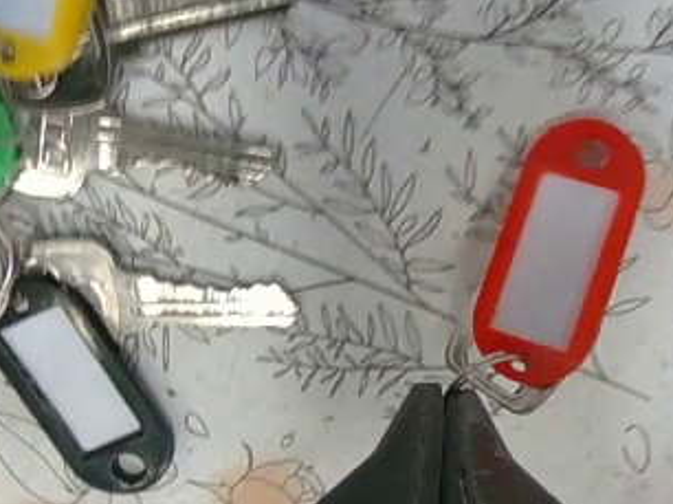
**How long is the red-tagged key seen at (570, 216) from one end to the other? Answer in inches.**
2.0

**Is the red-tagged key seen at (570, 216)'s width under 1.7 in? Write 1 for yes and 0 for no.**
1

**What does the black-tagged key seen at (49, 346) measure lengthwise? Answer in inches.**
1.8

